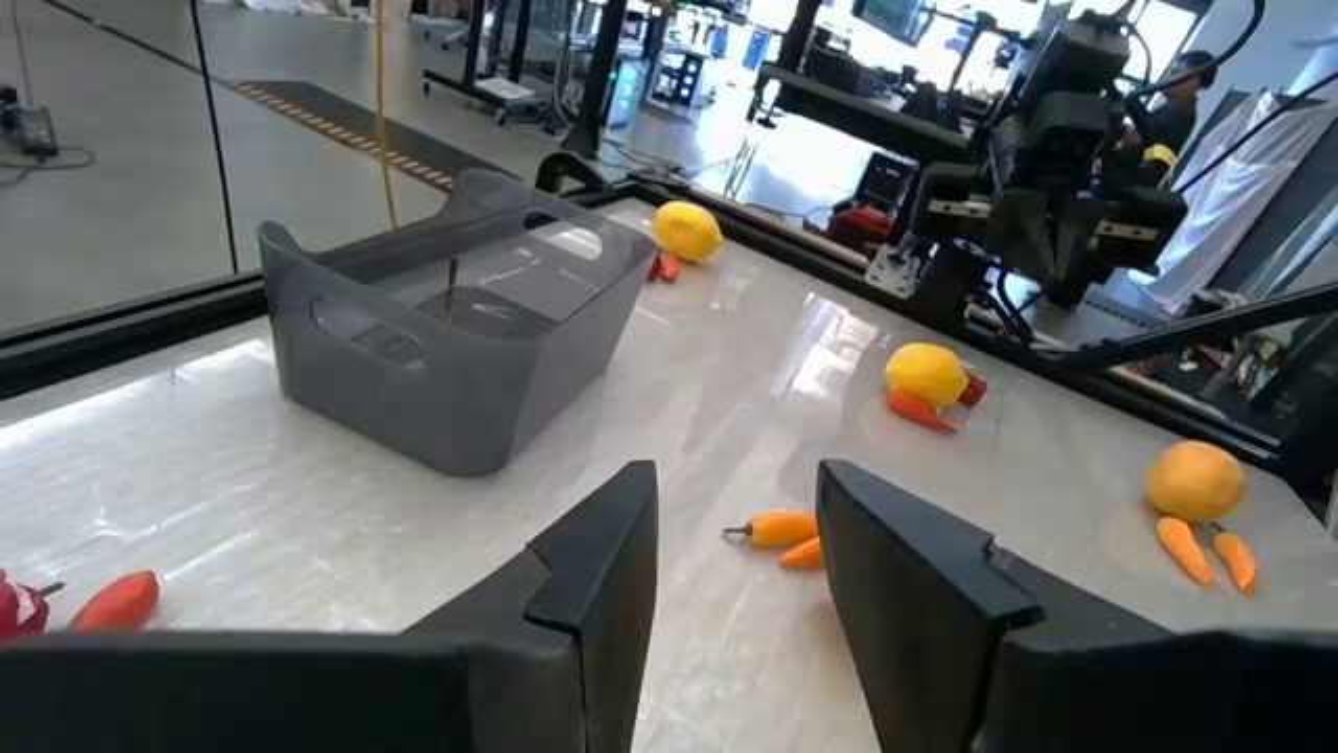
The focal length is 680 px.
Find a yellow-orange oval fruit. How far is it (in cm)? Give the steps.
Location: (1196, 473)
Endpoints: (1194, 442), (1194, 521)
Span in the image = 521 - 442 = 79 px
Actual span ≈ 5.7 cm
Depth = focal length × actual span / span in the image = 680 × 5.7 / 79 = 49.1 cm
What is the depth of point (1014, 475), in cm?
48.2
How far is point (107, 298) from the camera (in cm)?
177.5
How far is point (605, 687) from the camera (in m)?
0.070
